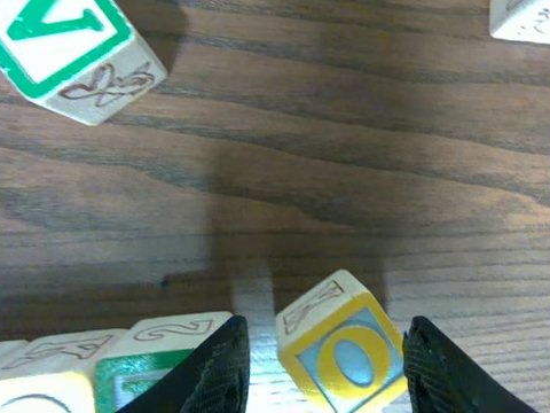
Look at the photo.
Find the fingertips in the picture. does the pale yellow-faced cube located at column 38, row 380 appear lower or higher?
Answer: lower
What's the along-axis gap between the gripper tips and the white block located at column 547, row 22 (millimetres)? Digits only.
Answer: 65
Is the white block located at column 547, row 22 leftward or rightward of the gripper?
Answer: right
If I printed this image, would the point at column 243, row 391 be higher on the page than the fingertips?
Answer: no
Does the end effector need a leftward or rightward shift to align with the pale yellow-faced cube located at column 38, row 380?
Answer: left
